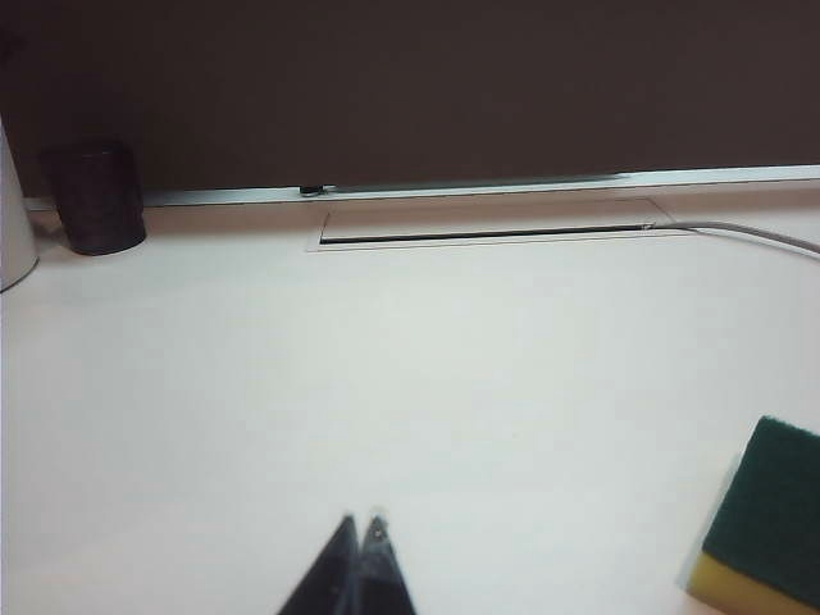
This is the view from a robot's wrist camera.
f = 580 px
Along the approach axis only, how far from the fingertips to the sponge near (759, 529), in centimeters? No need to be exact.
Looks like 11 cm.
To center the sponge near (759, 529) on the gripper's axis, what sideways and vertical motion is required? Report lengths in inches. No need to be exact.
It's 6 in right and 5 in down in the gripper's frame.
